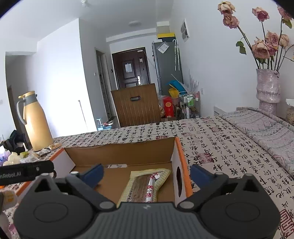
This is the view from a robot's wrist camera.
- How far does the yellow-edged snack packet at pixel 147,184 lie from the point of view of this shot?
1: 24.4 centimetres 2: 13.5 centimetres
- 1: 24.4 centimetres
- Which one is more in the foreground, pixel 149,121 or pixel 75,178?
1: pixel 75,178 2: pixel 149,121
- 1: pixel 75,178
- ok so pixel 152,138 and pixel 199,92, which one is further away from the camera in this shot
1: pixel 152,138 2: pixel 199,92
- 2: pixel 199,92
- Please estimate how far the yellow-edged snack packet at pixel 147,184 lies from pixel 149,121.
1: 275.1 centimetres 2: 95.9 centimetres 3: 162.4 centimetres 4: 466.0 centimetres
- 2: 95.9 centimetres
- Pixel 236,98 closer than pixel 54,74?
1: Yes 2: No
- 1: Yes
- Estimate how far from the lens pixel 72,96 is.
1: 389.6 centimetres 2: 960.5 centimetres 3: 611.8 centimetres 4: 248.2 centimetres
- 4: 248.2 centimetres
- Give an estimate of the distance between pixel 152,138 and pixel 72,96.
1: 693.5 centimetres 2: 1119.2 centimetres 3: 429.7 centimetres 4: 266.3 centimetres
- 4: 266.3 centimetres
